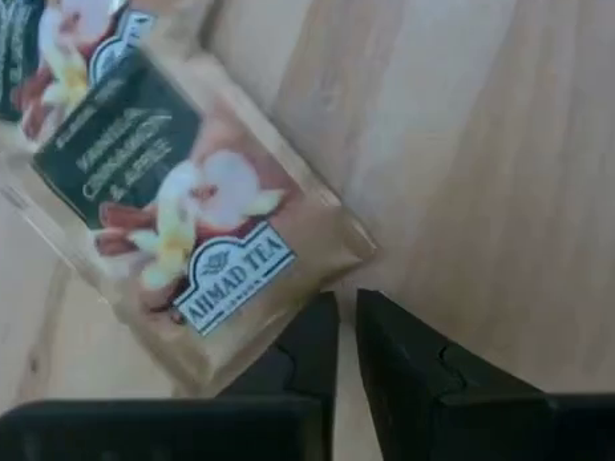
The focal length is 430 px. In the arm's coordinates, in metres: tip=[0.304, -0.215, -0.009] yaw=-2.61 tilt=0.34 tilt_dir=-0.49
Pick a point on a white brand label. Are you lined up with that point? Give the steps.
White brand label: at (235, 263)
Where the gripper would land: (342, 300)
Gap right in the picture ≈ -0.027 m
Gap up in the picture ≈ 0.009 m
Picture right, in the arm's axes = (cos(yaw), sin(yaw)) = (cos(-2.61), sin(-2.61)) = (-0.862, -0.507)
Picture up, in the arm's axes = (-sin(yaw), cos(yaw)) = (0.507, -0.862)
Move = gap right × picture right + gap up × picture up = -0.027 × (-0.862, -0.507) + 0.009 × (0.507, -0.862) = (0.028, 0.006) m
New position = tip + move = (0.304, -0.215) + (0.028, 0.006) = (0.332, -0.209) m
Length of the move = √(0.028² + 0.006²) = 0.029 m
Lined up (within 0.02 m)? 0.029 ≥ 0.02, so no
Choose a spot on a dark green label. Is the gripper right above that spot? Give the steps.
Dark green label: at (105, 161)
Where the gripper would land: (342, 300)
Gap right in the picture ≈ -0.063 m
Gap up in the picture ≈ 0.036 m
Picture right, in the arm's axes = (cos(yaw), sin(yaw)) = (cos(-2.61), sin(-2.61)) = (-0.862, -0.507)
Picture up, in the arm's axes = (-sin(yaw), cos(yaw)) = (0.507, -0.862)
Move = gap right × picture right + gap up × picture up = -0.063 × (-0.862, -0.507) + 0.036 × (0.507, -0.862) = (0.073, 0.001) m
New position = tip + move = (0.304, -0.215) + (0.073, 0.001) = (0.377, -0.214) m
Length of the move = √(0.073² + 0.001²) = 0.073 m
Lined up (within 0.02 m)? 0.073 ≥ 0.02, so no
